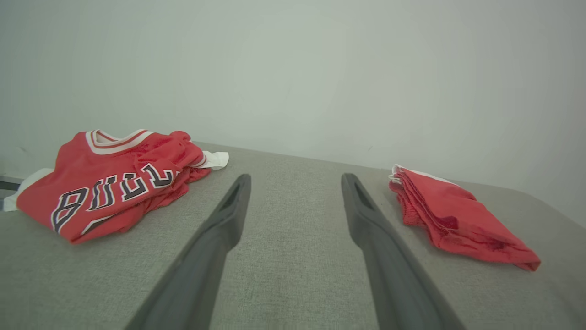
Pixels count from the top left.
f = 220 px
Does the spot at pixel <187, 129> lie beyond 300 mm of the camera?
=> Yes
nearer the camera? the spot at pixel <352, 90> or the spot at pixel <91, 165>
=> The spot at pixel <91, 165>
For this image, determine the depth of the spot at pixel <134, 140>.
=> 297 mm
hey which is further back, the spot at pixel <421, 236> or the spot at pixel <146, 252>
=> The spot at pixel <421, 236>
Estimate how far from the lens the spot at pixel <431, 63> is.
=> 578 mm
Give me the direct distance from the spot at pixel <187, 129> to the spot at pixel <352, 90>.
=> 476 mm
Work out how far the spot at pixel <91, 165> is from the spot at pixel <421, 236>.
=> 453 mm
Find the distance between the spot at pixel <134, 140> and the spot at pixel <431, 63>.
=> 690 mm
